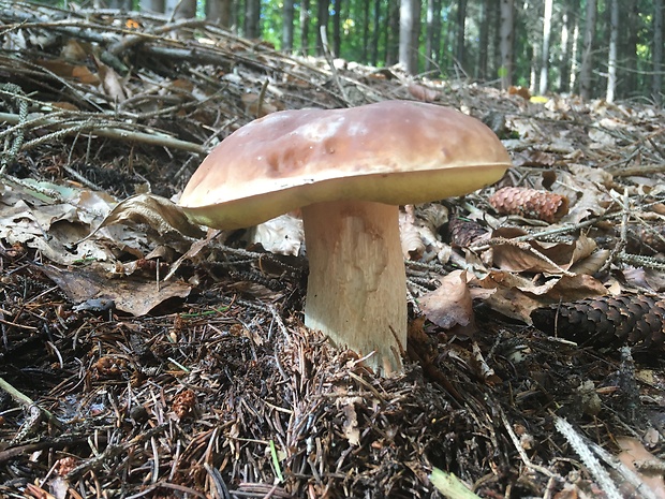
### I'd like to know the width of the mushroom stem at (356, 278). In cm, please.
5.2

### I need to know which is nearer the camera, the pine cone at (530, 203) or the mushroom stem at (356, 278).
mushroom stem

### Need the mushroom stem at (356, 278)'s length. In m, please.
0.090

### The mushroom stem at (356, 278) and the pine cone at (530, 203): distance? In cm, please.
28.0

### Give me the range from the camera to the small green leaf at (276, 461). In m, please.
0.269

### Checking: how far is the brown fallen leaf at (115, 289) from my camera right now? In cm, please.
37.6

